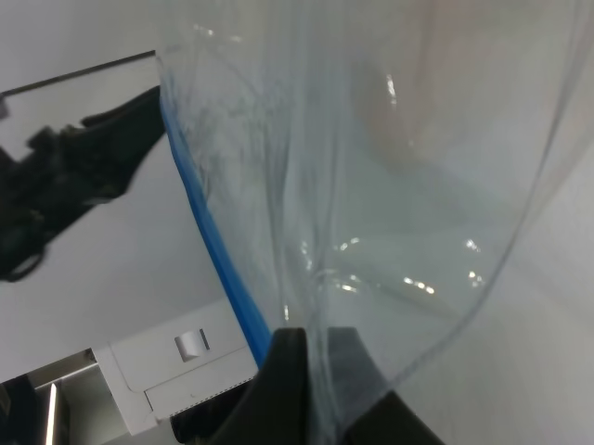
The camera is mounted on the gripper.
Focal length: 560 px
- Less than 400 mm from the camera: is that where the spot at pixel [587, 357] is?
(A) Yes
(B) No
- (A)
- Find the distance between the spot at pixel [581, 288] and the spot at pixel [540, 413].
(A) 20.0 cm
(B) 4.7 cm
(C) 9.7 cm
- (C)
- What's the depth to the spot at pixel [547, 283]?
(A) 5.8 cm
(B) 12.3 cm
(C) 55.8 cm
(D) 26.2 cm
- (D)
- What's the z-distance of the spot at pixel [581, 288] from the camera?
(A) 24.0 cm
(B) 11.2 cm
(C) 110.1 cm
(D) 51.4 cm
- (A)
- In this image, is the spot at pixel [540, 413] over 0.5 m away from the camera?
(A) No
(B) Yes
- (A)
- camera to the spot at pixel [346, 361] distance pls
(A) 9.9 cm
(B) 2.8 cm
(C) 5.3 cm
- (A)
